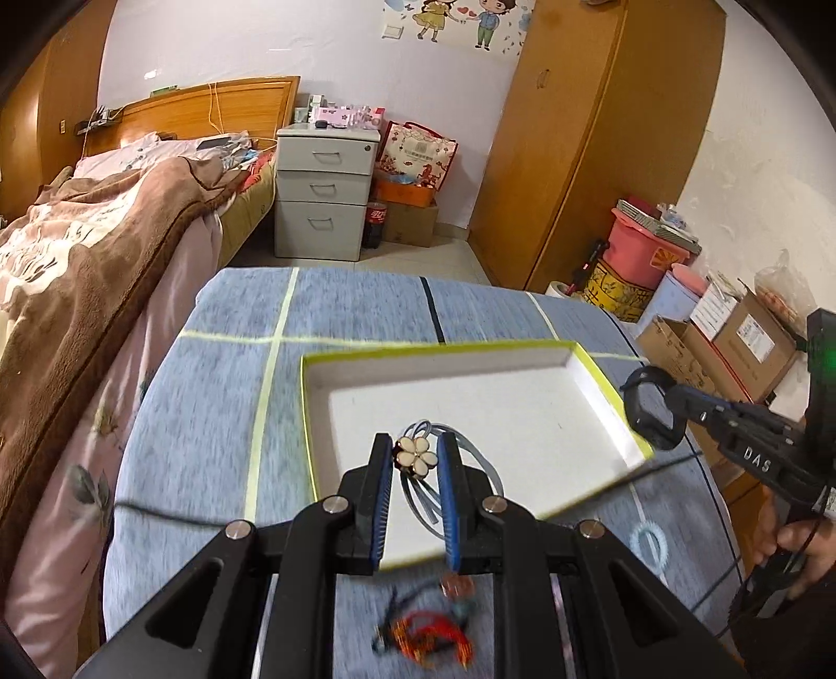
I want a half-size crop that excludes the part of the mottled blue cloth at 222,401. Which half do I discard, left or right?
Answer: Left.
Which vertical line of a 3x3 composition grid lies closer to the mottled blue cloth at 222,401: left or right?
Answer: Left.
